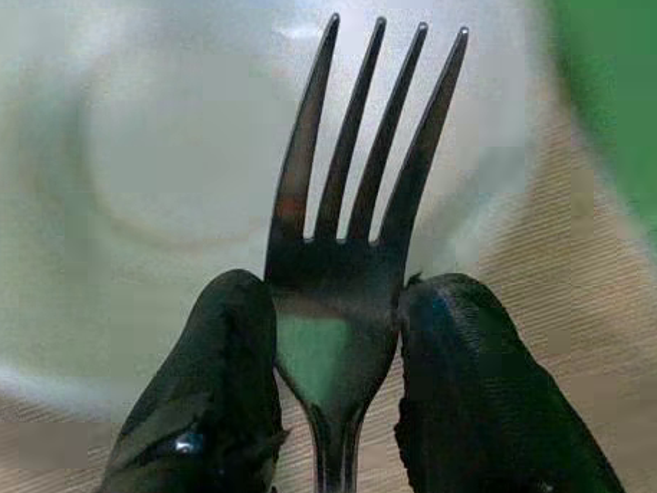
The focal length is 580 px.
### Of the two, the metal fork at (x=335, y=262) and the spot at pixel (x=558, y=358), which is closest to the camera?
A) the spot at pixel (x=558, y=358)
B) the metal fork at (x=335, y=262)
B

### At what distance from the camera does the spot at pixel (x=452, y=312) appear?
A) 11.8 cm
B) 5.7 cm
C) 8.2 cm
C

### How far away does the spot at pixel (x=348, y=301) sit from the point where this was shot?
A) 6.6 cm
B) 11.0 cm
B

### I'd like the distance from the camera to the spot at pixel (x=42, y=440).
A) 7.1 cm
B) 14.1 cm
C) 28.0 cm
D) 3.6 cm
B

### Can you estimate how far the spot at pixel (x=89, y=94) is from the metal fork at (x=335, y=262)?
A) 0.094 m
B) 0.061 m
A

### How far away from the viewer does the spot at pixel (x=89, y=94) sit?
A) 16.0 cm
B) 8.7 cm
A

